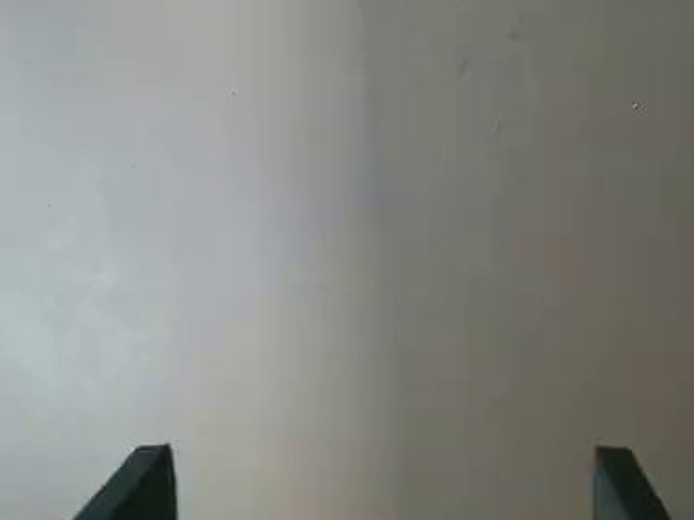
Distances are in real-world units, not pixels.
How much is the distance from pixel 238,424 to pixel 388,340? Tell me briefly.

Around 163 mm, point to point.

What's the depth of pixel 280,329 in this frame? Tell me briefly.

Approximately 647 mm.

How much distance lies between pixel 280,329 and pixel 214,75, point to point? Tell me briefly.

Approximately 227 mm.

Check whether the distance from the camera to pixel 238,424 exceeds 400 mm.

Yes.

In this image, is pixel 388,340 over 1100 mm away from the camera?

No.

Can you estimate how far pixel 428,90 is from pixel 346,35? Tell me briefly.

Approximately 81 mm.

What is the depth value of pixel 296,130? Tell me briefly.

Looks like 600 mm.

